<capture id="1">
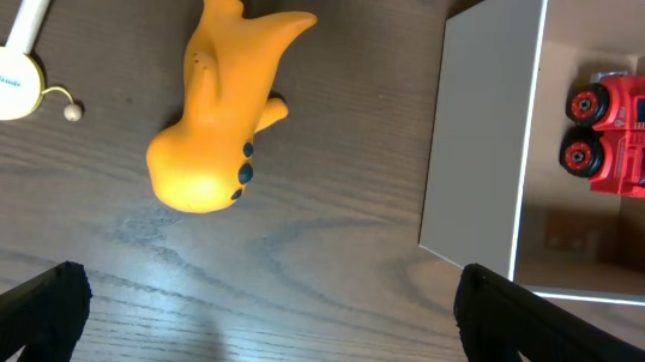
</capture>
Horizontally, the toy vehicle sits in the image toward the right.
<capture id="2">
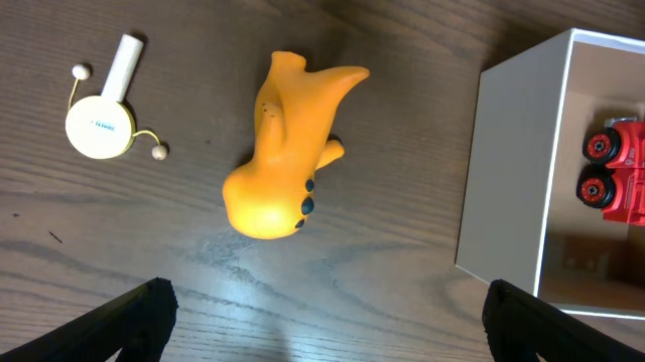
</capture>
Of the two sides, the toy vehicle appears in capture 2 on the right.
